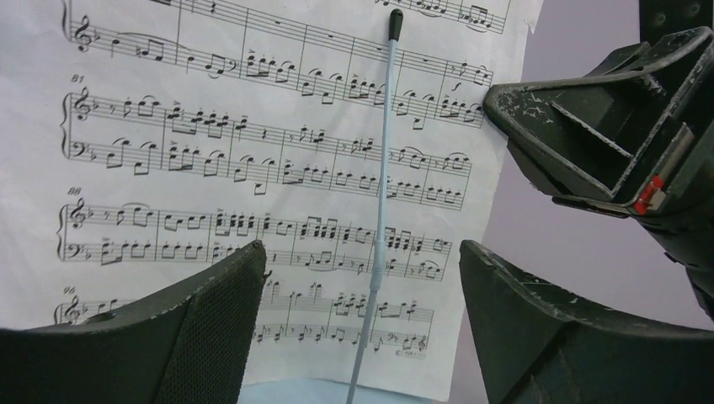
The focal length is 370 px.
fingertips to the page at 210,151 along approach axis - 3 cm
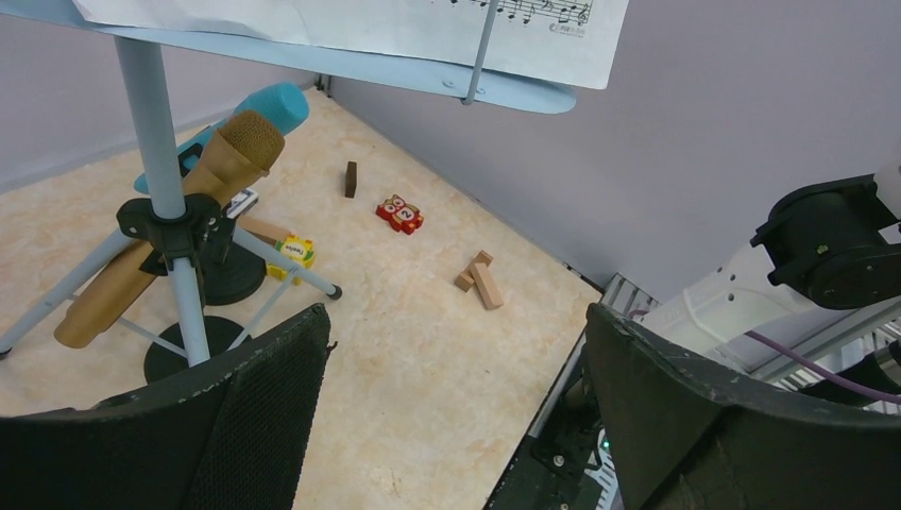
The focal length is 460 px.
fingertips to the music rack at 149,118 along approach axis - 13 cm
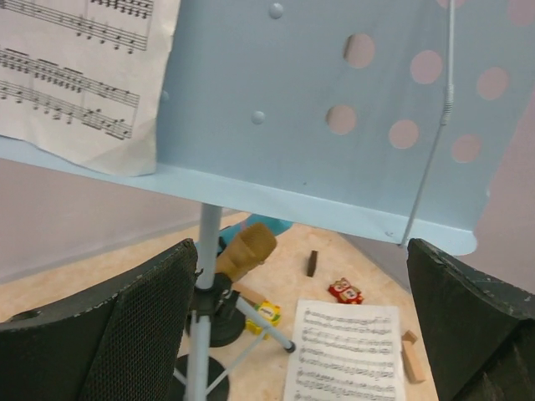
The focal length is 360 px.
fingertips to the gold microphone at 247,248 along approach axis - 15 cm
